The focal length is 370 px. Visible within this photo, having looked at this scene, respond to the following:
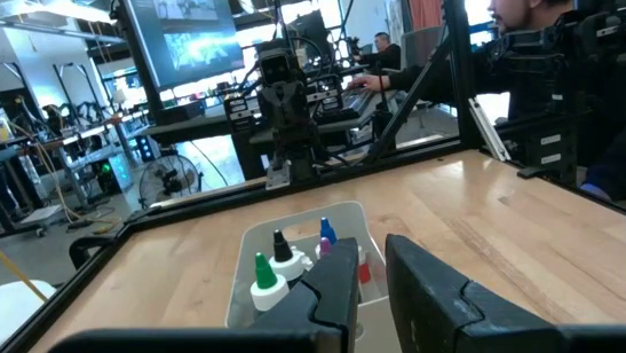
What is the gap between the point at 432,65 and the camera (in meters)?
0.715

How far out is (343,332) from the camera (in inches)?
2.36

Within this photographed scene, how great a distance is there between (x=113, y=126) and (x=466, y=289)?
5279 mm

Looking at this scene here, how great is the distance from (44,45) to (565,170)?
564.1 centimetres

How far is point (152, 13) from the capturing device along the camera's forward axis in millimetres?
1166

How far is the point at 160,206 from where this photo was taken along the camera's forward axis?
845 millimetres

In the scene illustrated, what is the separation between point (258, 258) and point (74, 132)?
4.764 metres

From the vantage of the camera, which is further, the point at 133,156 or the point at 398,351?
the point at 133,156

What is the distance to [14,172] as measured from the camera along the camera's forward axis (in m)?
3.969

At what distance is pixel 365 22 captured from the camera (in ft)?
13.211

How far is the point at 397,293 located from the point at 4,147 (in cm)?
480.3

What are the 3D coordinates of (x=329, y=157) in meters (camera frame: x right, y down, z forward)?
(0.037, -0.042, 0.823)

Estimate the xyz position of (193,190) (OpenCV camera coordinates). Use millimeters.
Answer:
(-1056, 129, 3369)

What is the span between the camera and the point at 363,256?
40.5 centimetres

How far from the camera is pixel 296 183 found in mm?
767

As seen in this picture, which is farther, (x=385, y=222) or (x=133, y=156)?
(x=133, y=156)

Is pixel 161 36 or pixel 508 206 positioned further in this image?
pixel 161 36

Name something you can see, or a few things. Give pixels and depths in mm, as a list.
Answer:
- table [480, 240]: 441 mm
